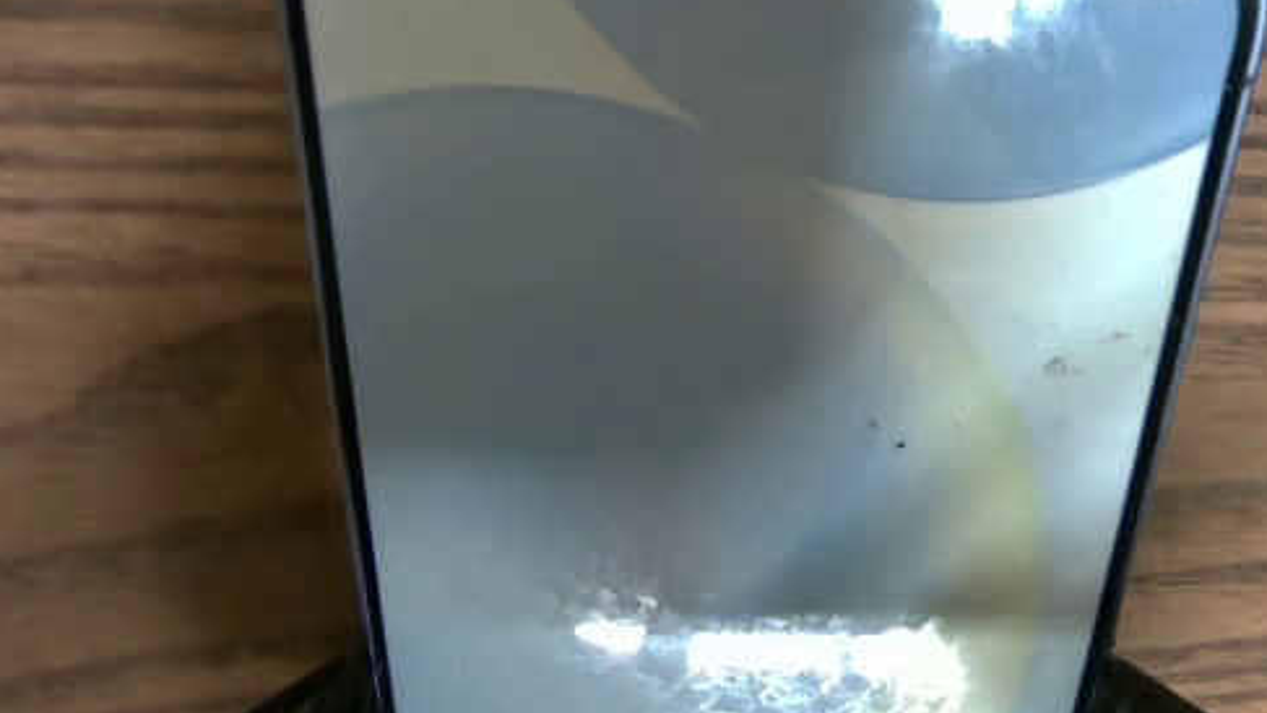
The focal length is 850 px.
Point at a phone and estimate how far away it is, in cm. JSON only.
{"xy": [768, 188], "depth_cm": 6.8}
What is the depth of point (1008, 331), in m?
0.073
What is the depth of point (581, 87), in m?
0.065
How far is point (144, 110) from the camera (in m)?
0.076
